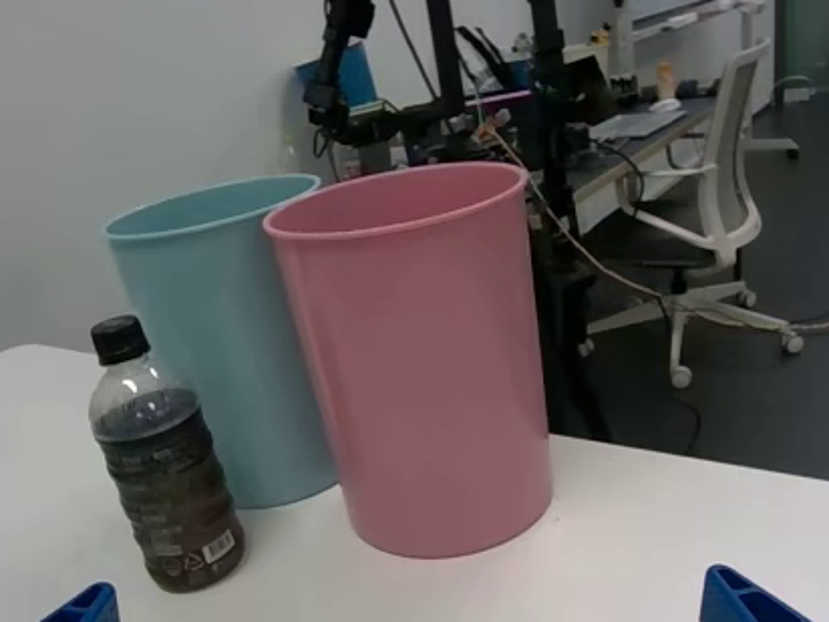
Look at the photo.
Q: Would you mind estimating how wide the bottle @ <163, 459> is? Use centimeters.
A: approximately 6.8 cm
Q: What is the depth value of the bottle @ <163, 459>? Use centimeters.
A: approximately 48.7 cm
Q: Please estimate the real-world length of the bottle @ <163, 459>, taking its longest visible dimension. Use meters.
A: approximately 0.186 m
